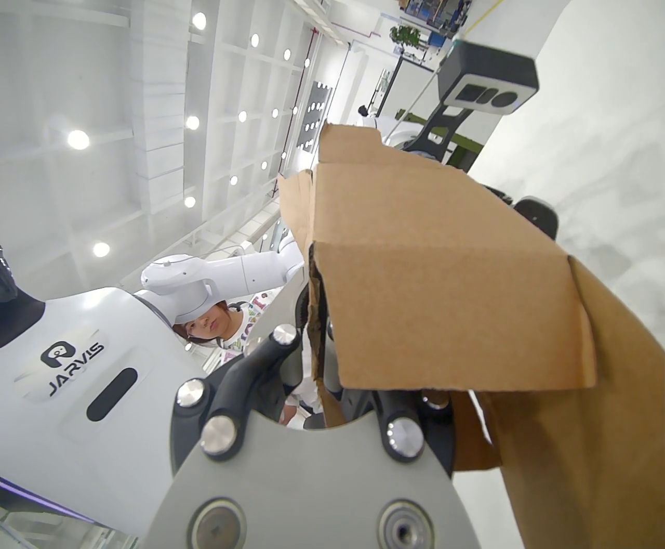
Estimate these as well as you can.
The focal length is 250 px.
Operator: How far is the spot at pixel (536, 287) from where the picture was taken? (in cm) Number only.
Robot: 7.1
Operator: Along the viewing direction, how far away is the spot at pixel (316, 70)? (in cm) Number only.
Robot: 579.2
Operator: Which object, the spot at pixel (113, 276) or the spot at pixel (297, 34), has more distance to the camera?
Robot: spot at pixel (297, 34)
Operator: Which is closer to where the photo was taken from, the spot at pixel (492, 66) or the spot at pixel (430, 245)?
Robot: spot at pixel (430, 245)
